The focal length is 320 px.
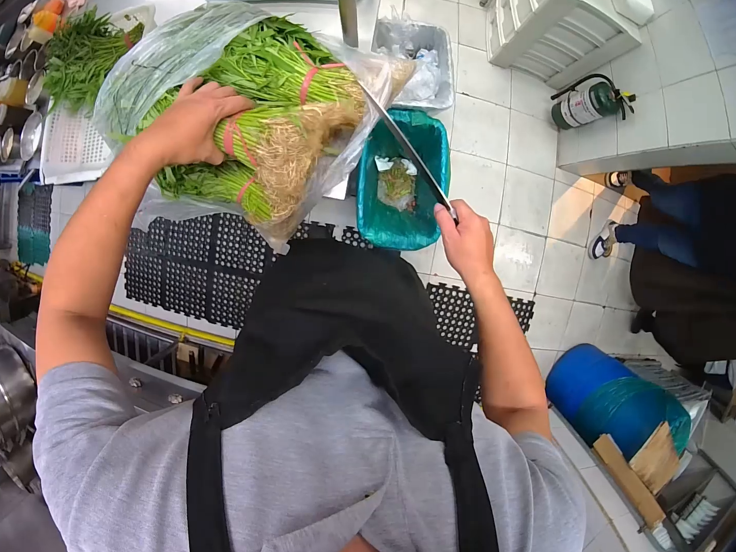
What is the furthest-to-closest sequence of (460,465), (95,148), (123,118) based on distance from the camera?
(95,148) > (123,118) > (460,465)

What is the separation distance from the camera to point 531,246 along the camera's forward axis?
58.41 inches

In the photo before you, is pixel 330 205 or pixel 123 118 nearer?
pixel 123 118

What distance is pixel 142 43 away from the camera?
12.74 inches

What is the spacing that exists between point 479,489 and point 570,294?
5.789ft

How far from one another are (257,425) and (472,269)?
1.282 ft

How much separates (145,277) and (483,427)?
1.821 m

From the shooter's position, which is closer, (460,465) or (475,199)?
(460,465)

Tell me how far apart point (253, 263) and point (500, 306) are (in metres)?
1.267

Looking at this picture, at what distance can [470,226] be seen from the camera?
1.594 ft

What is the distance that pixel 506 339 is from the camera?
0.442 m

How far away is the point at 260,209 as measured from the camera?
50.4 centimetres

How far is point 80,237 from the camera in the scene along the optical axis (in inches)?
9.29

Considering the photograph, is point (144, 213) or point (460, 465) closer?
point (460, 465)

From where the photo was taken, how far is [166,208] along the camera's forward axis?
1.543 feet

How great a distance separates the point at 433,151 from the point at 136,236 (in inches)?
62.57

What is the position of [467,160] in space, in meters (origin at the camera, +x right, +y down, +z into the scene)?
(0.500, -0.554, 1.428)

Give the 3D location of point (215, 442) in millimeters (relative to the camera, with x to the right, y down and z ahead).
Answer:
(-107, 124, 190)

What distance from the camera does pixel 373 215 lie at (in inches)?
42.99

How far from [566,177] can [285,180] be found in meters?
1.627

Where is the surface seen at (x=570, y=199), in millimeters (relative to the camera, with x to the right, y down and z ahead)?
(1123, -398, 1450)

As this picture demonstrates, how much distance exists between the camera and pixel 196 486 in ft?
0.503

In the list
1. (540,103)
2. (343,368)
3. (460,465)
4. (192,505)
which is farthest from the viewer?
(540,103)
